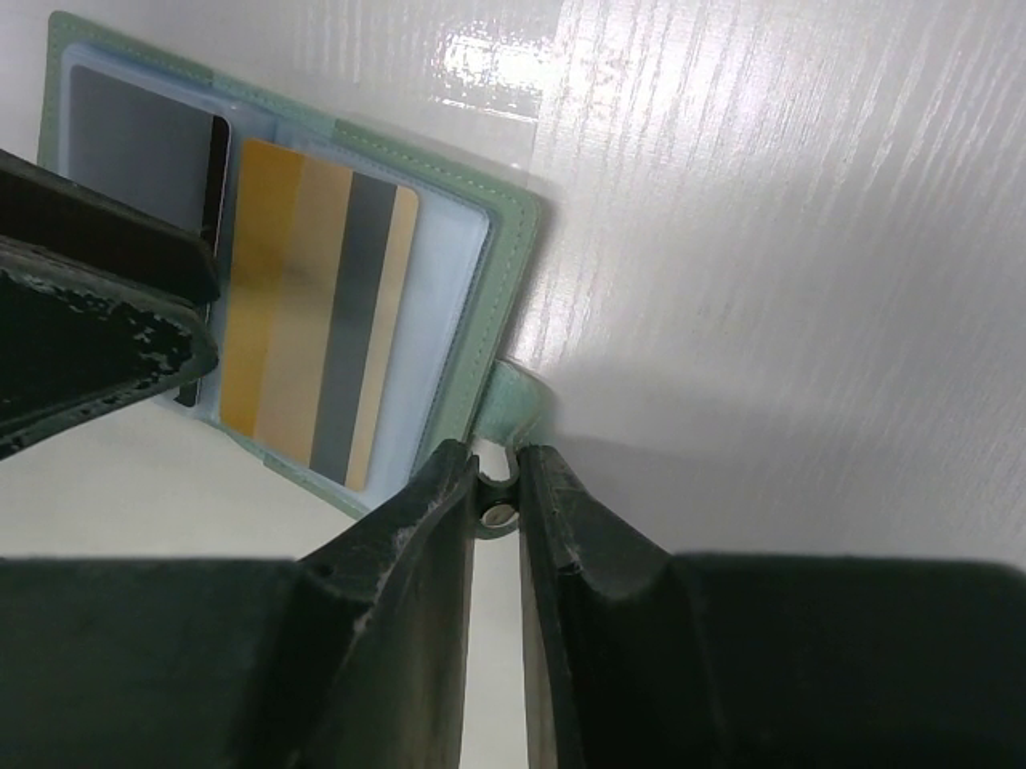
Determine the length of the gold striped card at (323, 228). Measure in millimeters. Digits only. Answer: 84
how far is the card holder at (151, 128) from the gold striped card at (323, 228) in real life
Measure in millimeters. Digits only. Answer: 60
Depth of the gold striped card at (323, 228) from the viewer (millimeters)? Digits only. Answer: 162
